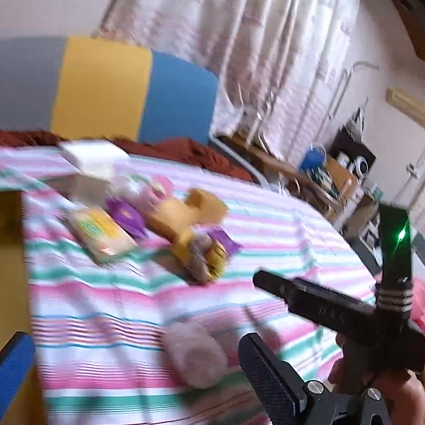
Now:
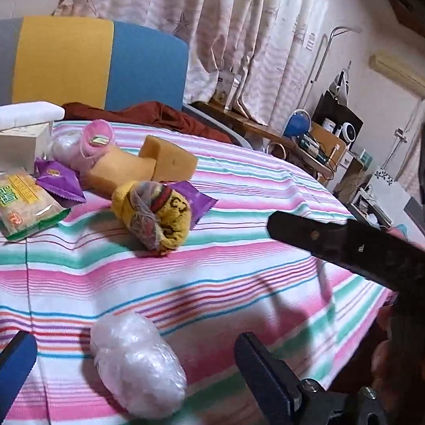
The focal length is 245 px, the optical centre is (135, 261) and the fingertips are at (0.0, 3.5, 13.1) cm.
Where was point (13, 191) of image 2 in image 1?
[99, 226]
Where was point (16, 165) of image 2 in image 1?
[93, 201]
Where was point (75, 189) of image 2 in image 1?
[141, 229]
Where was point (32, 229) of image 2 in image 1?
[112, 257]
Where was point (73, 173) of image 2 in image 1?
[138, 214]
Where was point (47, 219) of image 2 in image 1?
[124, 251]
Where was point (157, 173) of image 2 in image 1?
[200, 219]
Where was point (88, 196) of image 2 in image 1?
[150, 235]
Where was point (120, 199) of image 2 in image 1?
[183, 246]
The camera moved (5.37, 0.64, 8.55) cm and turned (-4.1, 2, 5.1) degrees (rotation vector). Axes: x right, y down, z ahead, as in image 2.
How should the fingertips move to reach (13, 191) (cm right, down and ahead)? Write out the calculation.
Match in image 1: (99, 226)
Lens distortion: too large to triangulate
Depth ~ 20.2 cm
Right of the camera ~ -11.3 cm
Down from the camera ~ -6.5 cm
From the fingertips = (right, down, depth) - fingertips = (-11.3, -6.5, 20.2) - (0.0, 3.5, 13.1) = (-11.3, -10.0, 7.1) cm
Between the fingers? no
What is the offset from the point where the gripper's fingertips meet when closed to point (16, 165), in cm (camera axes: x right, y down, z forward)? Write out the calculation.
Match in image 1: (93, 201)
Lens distortion: too large to triangulate
Depth ~ 24.6 cm
Right of the camera ~ -13.9 cm
Down from the camera ~ -11.2 cm
From the fingertips = (right, down, depth) - fingertips = (-13.9, -11.2, 24.6) - (0.0, 3.5, 13.1) = (-13.9, -14.7, 11.5) cm
Between the fingers? no
